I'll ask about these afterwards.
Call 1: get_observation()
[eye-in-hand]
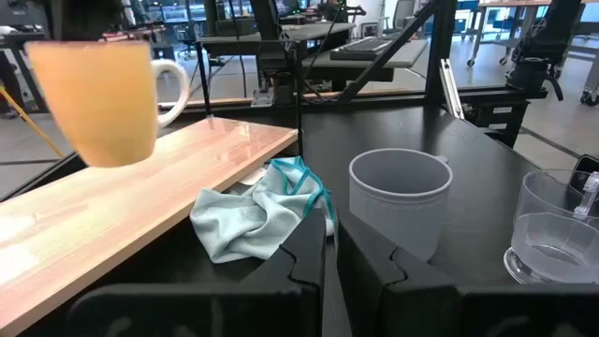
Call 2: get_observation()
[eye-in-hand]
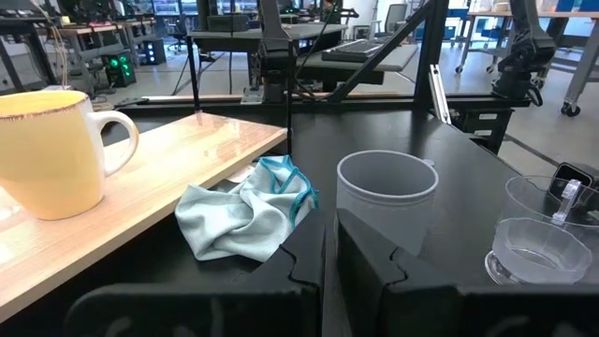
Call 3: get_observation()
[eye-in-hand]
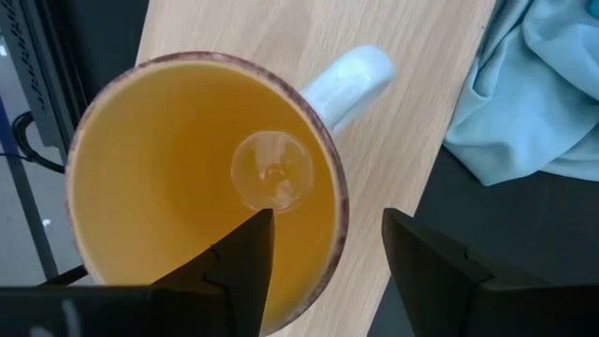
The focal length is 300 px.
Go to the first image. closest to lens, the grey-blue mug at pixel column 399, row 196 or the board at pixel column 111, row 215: the grey-blue mug
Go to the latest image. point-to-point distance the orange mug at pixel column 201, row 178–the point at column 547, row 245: 23.2 cm
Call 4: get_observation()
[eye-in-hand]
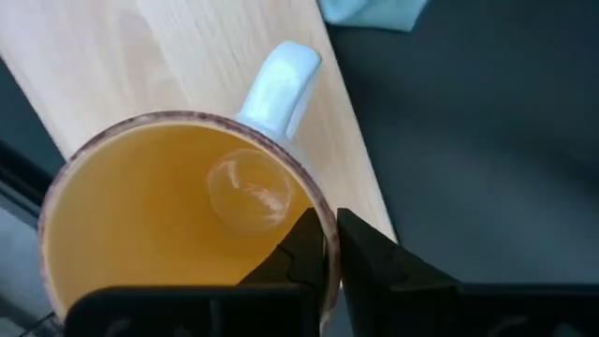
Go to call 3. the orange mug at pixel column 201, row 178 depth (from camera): 14.8 cm
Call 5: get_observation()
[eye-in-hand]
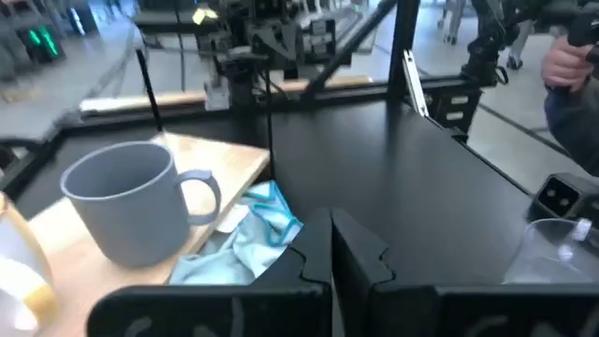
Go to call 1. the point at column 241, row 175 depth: 39.1 cm
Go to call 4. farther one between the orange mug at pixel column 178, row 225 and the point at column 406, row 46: the point at column 406, row 46
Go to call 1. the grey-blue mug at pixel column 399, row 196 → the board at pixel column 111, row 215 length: 28.1 cm
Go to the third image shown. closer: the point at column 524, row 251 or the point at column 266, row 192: the point at column 266, row 192
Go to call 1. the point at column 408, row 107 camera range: 72.8 cm
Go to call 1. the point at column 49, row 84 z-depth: 22.5 cm
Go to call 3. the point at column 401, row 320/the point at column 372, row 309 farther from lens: the point at column 401, row 320
